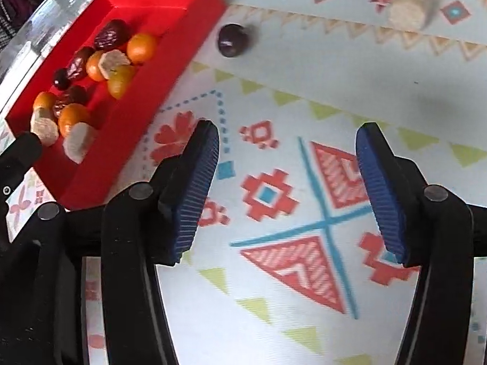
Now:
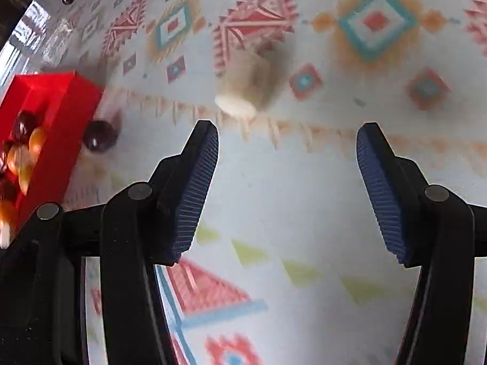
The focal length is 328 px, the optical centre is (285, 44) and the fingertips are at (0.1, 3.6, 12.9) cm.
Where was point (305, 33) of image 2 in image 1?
out of view
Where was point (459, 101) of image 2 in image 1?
out of view
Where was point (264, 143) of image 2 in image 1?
[425, 51]
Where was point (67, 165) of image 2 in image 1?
[178, 70]
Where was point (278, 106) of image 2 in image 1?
[434, 26]
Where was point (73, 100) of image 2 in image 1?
[199, 7]
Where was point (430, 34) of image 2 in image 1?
out of view
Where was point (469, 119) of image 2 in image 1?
out of view
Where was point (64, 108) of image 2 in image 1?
[189, 13]
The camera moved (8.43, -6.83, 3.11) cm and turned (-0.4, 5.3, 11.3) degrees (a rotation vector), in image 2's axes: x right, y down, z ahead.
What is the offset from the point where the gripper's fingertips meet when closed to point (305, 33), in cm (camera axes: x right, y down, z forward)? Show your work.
Same point in image 1: out of view, so can't triangulate
Depth ≈ 21.5 cm
Right of the camera = (x - centre x) * depth / focal length = (305 - 285) * 21.5 / 328 = 1.3 cm
Down from the camera = (y - centre y) * depth / focal length = (33 - 44) * 21.5 / 328 = -0.7 cm
From the fingertips = (right, down, depth) - fingertips = (1.3, -0.7, 21.5) - (0.1, 3.6, 12.9) = (1.2, -4.3, 8.6) cm
Between the fingers? no
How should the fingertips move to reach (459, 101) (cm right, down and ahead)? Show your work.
Same point in image 1: out of view, so can't triangulate
Depth ≈ 14.4 cm
Right of the camera ≈ 8.6 cm
Down from the camera ≈ 2.9 cm
From the fingertips = (right, down, depth) - fingertips = (8.6, 2.9, 14.4) - (0.1, 3.6, 12.9) = (8.5, -0.7, 1.5) cm
Between the fingers? no
